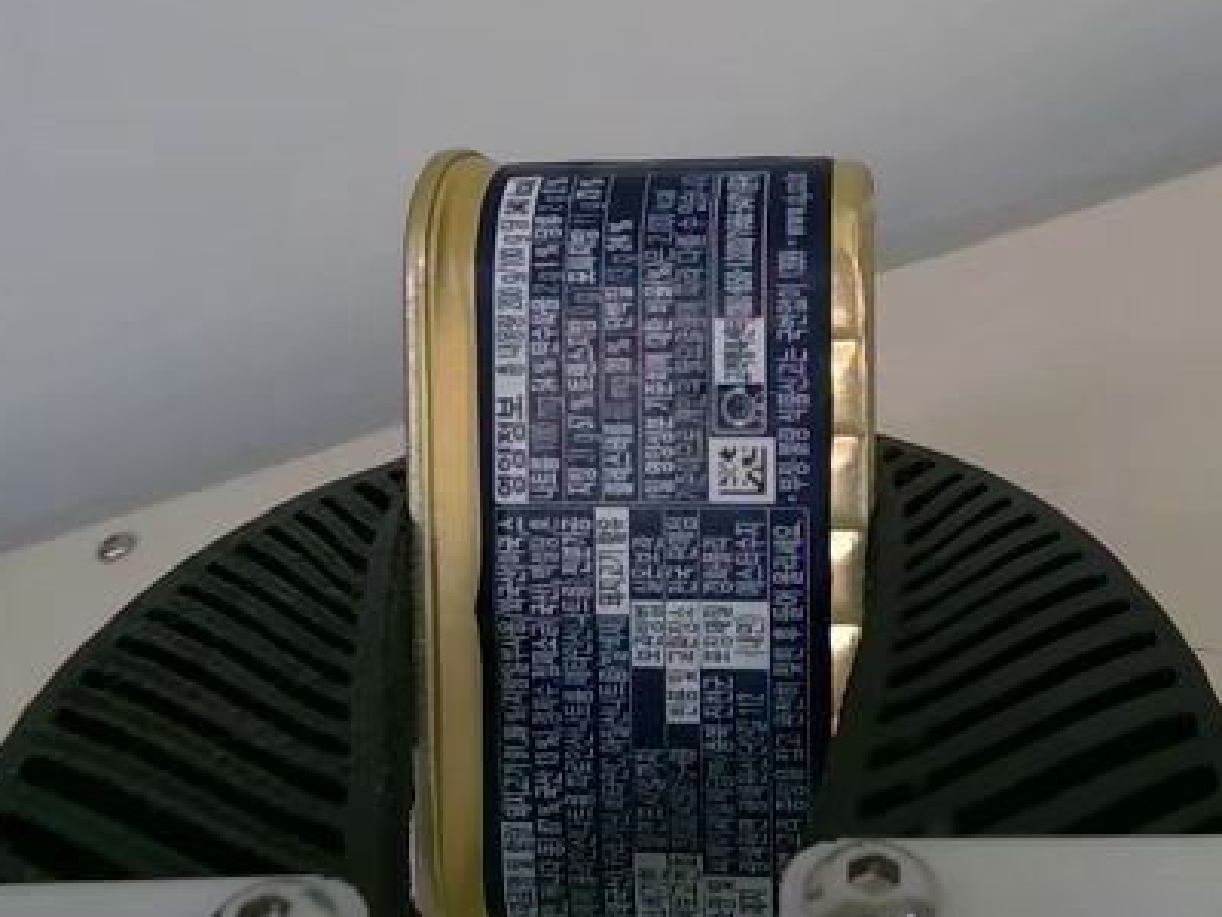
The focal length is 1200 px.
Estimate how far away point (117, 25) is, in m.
0.378
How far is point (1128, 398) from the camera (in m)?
0.350
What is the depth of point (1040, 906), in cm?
6.5
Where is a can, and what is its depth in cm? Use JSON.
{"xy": [640, 414], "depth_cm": 11.4}
